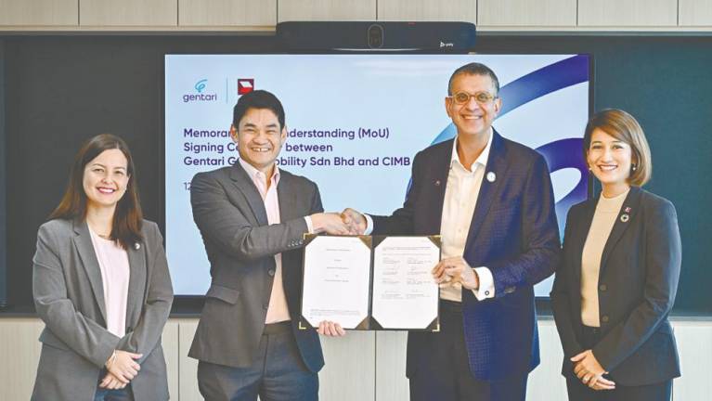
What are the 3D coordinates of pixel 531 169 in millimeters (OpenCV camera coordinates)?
(621, -110, 2850)

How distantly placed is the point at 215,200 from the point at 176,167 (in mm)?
1903

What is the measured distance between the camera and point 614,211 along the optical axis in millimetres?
2830

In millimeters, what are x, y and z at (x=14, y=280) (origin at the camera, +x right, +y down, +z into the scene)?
(-2139, 503, 5043)

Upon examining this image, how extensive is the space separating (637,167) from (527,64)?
6.63 ft

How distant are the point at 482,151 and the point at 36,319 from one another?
2.99m

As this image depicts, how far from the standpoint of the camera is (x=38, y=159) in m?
5.01

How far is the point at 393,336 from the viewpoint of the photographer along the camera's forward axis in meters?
4.63

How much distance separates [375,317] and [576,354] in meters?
0.72

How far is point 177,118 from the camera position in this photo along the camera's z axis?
15.5ft

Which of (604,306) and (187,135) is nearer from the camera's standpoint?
(604,306)

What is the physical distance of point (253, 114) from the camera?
2.96 meters

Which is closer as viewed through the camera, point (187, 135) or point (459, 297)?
point (459, 297)

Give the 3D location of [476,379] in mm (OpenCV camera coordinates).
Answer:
(419, 621, 2799)

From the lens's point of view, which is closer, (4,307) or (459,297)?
(459,297)

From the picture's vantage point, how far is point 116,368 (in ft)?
9.03

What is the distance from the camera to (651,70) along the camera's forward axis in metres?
4.91

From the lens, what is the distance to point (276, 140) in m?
2.98

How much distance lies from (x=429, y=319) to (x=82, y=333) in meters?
1.18

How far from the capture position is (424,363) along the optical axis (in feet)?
9.52

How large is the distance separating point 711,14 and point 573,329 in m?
2.62
